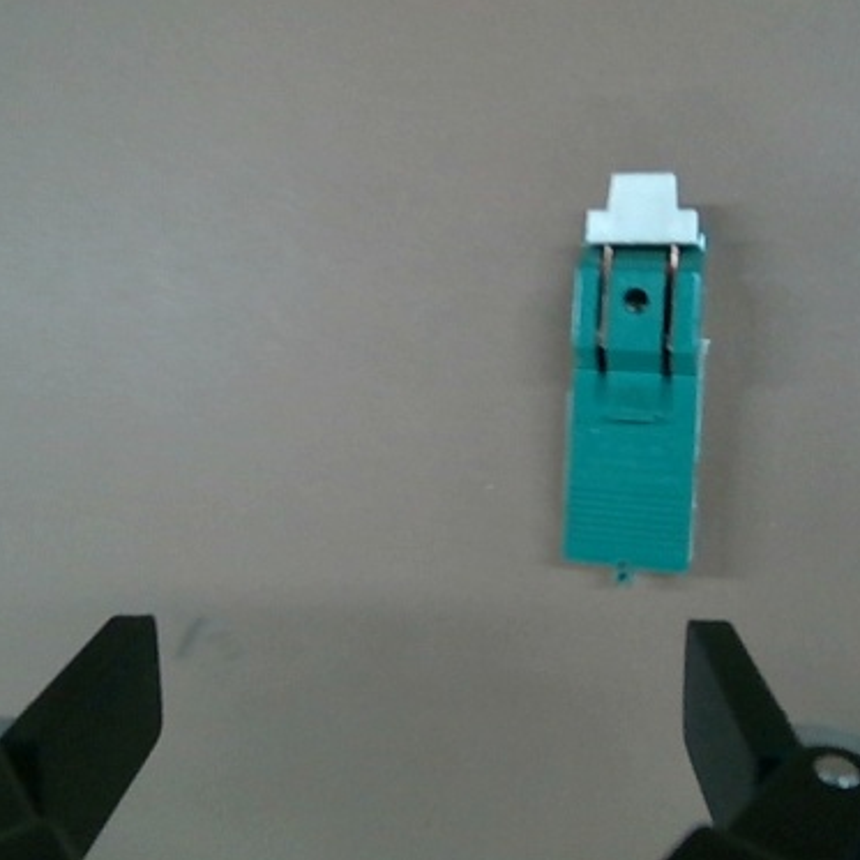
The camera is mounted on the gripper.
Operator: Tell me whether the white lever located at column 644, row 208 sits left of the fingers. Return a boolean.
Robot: False
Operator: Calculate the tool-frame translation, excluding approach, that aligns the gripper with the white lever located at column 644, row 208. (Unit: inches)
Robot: Move 3 inches to the right and 4 inches up.
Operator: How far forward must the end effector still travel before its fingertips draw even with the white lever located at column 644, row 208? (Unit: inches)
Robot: That'd be 6 inches.
